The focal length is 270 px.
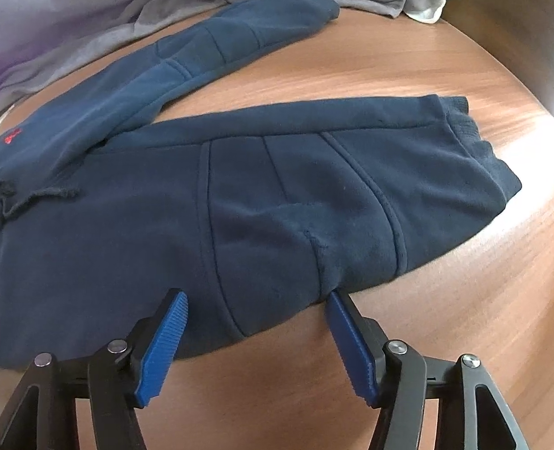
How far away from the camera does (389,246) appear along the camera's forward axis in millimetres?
120

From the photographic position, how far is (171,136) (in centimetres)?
16.7

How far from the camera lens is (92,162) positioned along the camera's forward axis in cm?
16.1

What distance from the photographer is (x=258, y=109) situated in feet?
0.56

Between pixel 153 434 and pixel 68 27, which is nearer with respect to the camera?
pixel 153 434

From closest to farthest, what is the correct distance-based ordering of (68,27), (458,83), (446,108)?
(446,108) < (458,83) < (68,27)

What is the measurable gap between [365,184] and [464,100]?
12.8 centimetres

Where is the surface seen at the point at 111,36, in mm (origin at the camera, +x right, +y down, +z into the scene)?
(-226, -261, 259)

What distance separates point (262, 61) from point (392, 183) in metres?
0.16

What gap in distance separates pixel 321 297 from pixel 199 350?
0.202 feet

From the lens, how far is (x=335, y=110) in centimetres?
16.8

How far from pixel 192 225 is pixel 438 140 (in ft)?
0.53

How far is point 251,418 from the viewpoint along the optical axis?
102 mm

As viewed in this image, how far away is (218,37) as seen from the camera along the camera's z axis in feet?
0.66

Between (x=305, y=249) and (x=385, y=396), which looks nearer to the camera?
(x=385, y=396)

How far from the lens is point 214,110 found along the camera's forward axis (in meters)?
0.18

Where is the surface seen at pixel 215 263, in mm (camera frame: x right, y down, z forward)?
(-28, 18, 124)

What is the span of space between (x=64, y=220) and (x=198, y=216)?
0.10m

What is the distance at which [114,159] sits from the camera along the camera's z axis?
0.528ft

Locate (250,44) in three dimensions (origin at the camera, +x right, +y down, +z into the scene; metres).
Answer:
(-0.021, -0.162, 0.206)

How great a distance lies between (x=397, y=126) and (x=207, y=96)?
5.61 inches

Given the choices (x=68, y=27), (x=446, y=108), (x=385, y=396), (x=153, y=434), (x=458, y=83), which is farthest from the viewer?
(x=68, y=27)

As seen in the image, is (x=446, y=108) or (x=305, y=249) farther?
(x=446, y=108)
